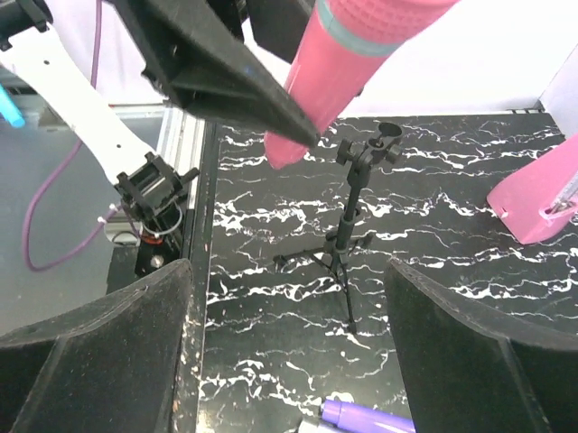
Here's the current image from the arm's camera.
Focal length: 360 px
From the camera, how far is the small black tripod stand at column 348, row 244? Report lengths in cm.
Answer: About 46 centimetres.
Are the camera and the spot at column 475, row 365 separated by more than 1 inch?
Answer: Yes.
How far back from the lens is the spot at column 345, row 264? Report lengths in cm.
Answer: About 50 centimetres.
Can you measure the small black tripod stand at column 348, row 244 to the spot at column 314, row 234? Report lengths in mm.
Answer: About 139 millimetres.
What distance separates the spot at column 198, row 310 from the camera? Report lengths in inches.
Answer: The spot at column 198, row 310 sits about 21 inches away.
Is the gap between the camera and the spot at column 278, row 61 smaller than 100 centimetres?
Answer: Yes.
